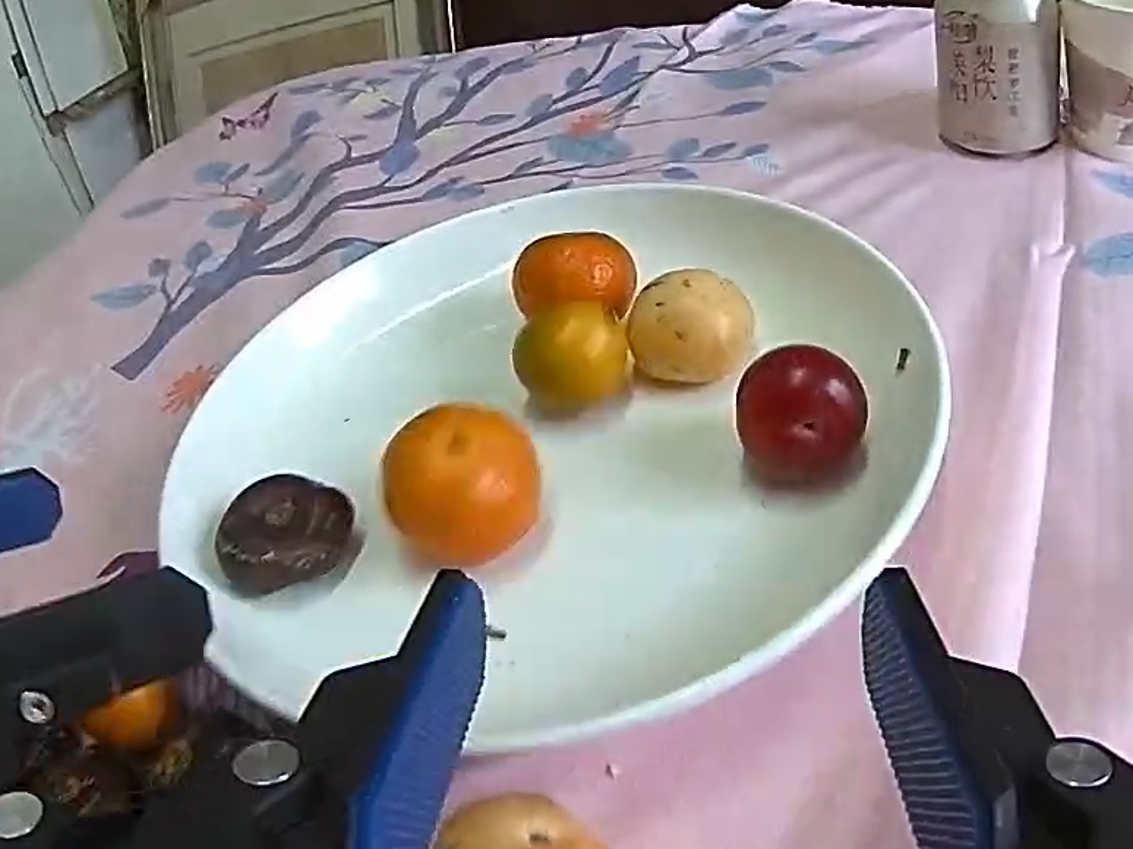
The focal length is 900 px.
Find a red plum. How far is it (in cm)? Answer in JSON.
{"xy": [801, 413], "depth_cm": 24.9}
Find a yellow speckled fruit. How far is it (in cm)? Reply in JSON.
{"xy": [691, 325], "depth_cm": 29.5}
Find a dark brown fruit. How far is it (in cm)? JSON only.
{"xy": [286, 533], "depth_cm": 24.9}
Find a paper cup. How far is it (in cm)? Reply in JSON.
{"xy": [1123, 62], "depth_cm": 37.1}
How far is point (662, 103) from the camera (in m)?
0.534
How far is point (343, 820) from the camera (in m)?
0.070
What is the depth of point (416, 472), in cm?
24.3
